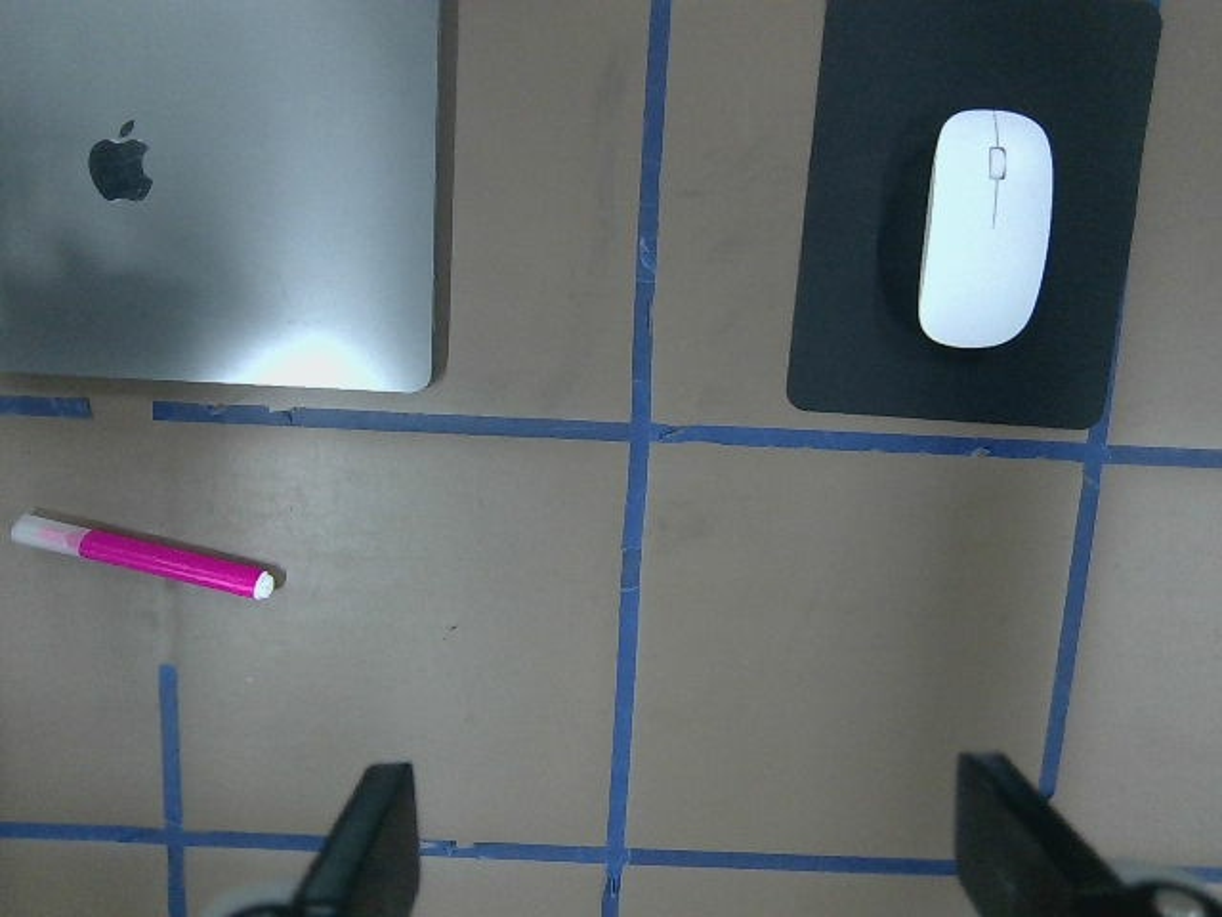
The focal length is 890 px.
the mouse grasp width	0.059 m
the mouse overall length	0.111 m
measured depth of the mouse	0.418 m
